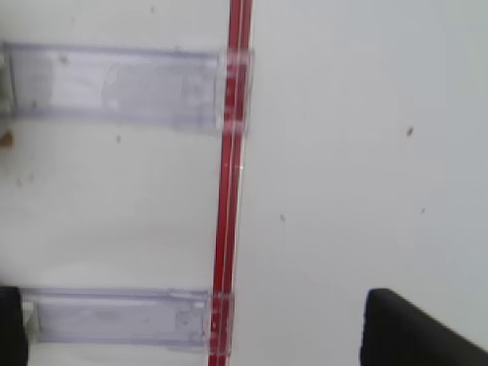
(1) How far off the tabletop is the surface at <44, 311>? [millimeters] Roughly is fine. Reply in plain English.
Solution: Its height is 0 millimeters.
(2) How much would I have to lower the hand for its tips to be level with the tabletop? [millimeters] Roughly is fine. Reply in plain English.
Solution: The drop is 137 millimeters.
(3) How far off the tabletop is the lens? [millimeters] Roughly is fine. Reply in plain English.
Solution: It's 237 millimeters up.
